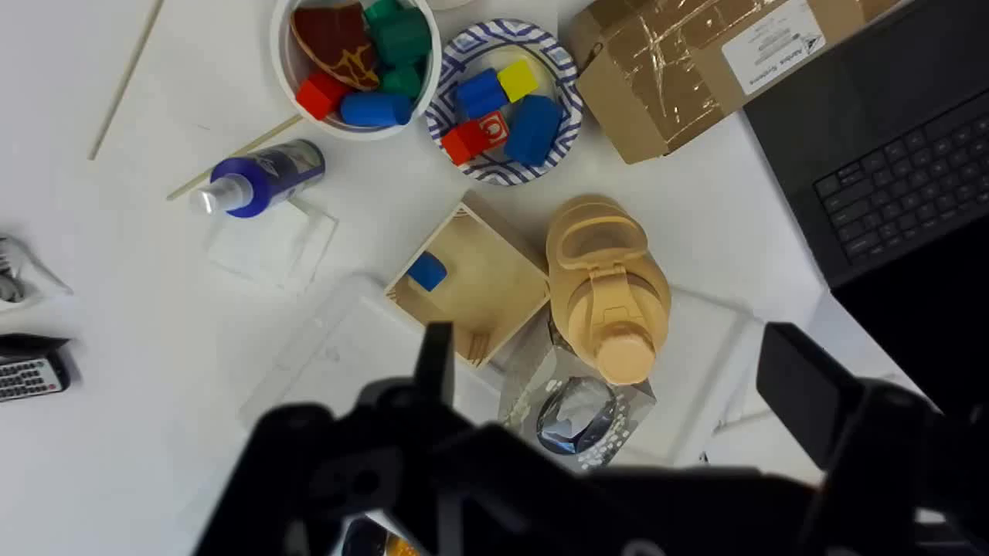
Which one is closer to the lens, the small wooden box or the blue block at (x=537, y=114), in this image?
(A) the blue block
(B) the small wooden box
A
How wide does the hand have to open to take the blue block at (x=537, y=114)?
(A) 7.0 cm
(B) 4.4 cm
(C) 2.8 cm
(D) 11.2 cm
B
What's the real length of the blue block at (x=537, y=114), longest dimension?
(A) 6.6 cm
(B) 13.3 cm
A
